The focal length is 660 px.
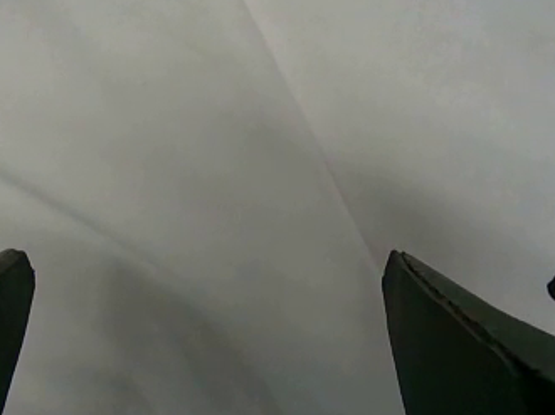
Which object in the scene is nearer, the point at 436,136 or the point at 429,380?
the point at 429,380

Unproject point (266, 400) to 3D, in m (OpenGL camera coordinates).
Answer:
(-0.003, -0.058, -0.199)

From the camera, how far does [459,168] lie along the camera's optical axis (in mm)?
182

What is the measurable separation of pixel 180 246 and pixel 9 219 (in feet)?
0.174

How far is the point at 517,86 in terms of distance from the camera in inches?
6.94

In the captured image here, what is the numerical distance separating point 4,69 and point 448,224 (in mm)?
133

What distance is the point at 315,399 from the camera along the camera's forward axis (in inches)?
7.78

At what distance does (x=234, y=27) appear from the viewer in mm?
176

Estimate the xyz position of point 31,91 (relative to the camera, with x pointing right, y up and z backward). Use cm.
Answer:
(-7.0, 3.3, -18.3)

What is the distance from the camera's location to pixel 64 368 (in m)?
0.203

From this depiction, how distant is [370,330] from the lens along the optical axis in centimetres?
19.2

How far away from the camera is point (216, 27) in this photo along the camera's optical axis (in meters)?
0.176

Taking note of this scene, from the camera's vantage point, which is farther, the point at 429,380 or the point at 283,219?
the point at 283,219

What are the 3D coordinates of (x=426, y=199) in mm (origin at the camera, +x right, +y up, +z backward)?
(41, 2, -185)

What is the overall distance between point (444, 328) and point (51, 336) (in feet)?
0.439

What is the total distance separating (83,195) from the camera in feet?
0.619

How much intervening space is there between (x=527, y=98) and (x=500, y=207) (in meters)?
0.030

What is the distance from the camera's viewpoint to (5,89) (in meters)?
0.183

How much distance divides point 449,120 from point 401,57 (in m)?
0.021

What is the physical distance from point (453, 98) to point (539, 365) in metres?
0.104
